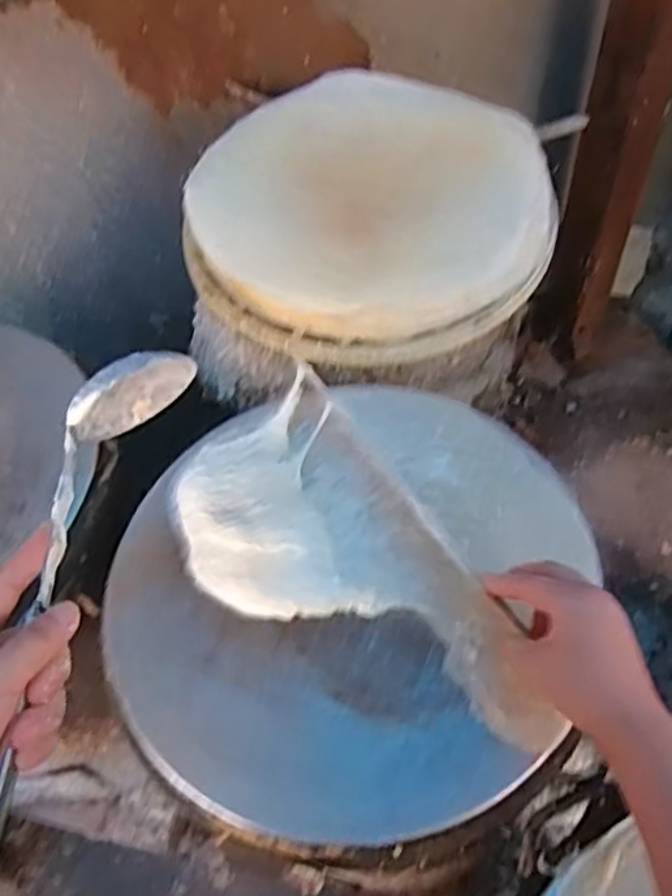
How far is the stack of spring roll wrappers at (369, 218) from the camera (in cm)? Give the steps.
Opposite edges: (181, 215), (558, 215)
Real size ≈ 40.8 cm
Size in pixels = 558 − 181 = 377 px
Focal length ≈ 730 px
Distance from the camera = focal length × real size / size in pixels = 730 × 40.8 / 377 = 79.0 cm
